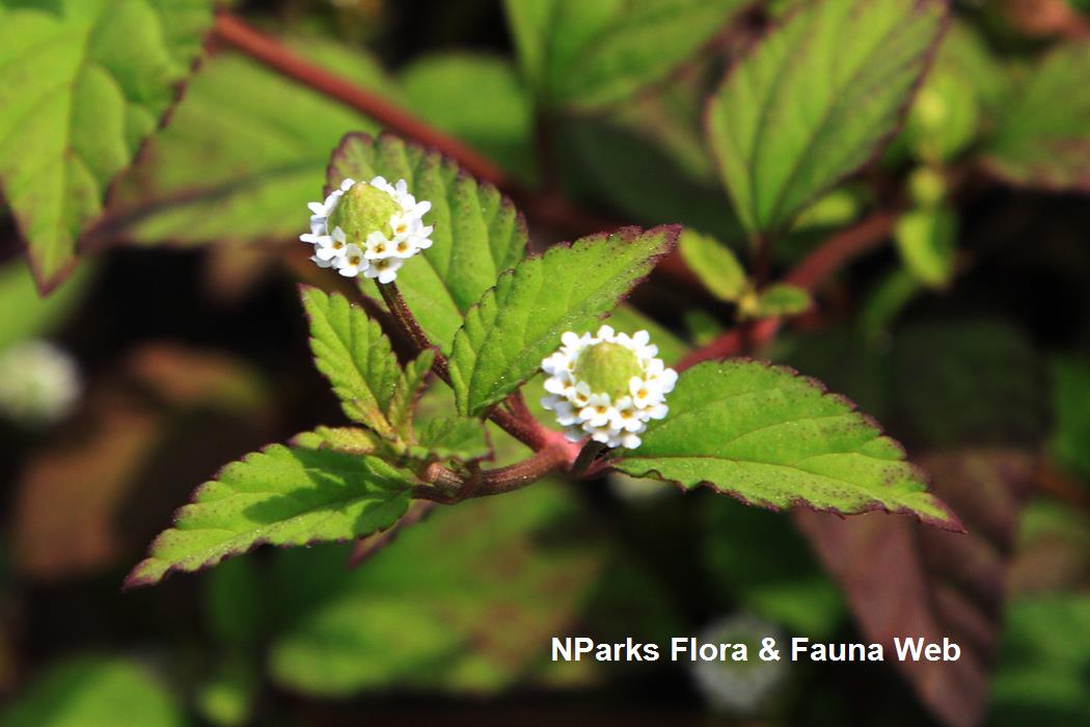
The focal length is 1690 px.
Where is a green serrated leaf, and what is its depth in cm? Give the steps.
Location: (780, 446)
Opposite edges: (652, 423), (959, 524)
Size in pixels = sqrt((959 - 652)^2 + (524 - 423)^2) = 323 px
Physical size ≈ 2.5 cm
Depth = focal length * physical size / size in pixels = 1690 * 2.5 / 323 = 13.1 cm
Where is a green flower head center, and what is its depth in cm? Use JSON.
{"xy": [607, 369], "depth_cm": 12.1}
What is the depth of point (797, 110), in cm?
16.9
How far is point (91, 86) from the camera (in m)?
0.160
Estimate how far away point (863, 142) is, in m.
0.161
